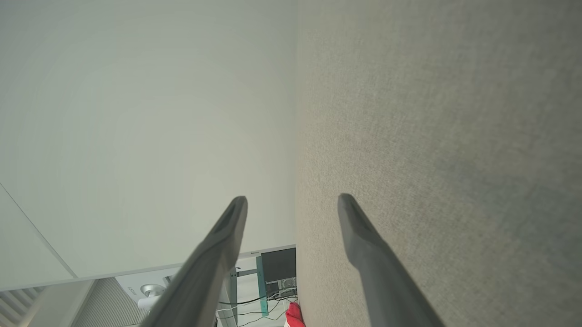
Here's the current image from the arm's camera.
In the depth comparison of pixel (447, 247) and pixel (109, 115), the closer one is pixel (447, 247).
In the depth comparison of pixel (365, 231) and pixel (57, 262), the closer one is pixel (365, 231).
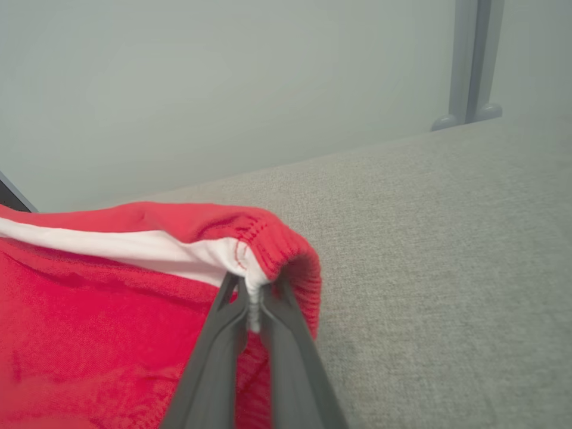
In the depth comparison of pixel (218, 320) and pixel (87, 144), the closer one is pixel (218, 320).
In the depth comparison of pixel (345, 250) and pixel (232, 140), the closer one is pixel (345, 250).
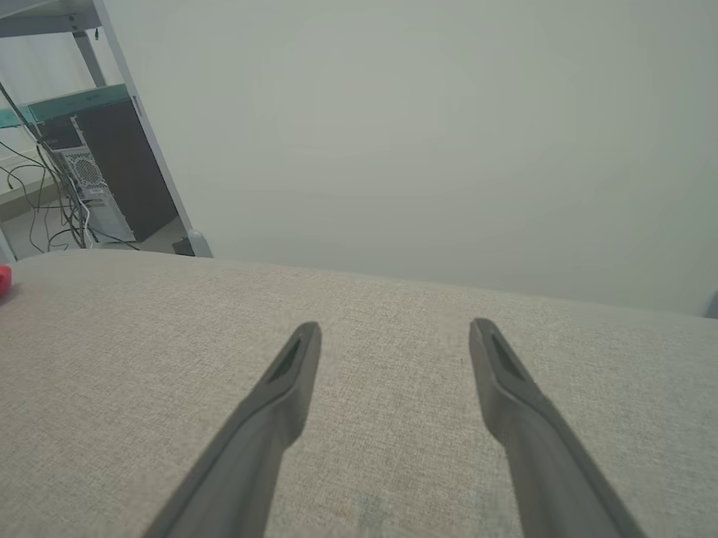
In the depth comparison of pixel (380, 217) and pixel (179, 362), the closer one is pixel (179, 362).
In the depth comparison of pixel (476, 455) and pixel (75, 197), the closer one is pixel (476, 455).
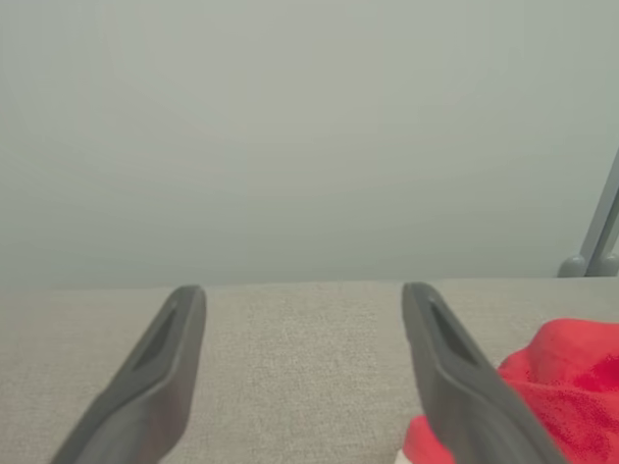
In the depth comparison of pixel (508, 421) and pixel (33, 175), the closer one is pixel (508, 421).
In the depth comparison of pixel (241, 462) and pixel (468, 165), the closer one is pixel (241, 462).
